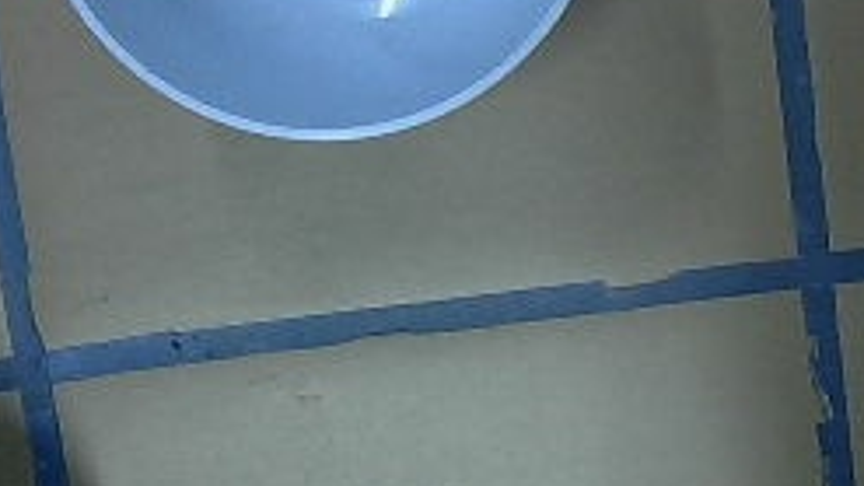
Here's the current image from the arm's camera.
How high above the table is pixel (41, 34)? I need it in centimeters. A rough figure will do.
0 centimetres.
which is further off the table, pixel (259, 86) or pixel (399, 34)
Pixel (259, 86).
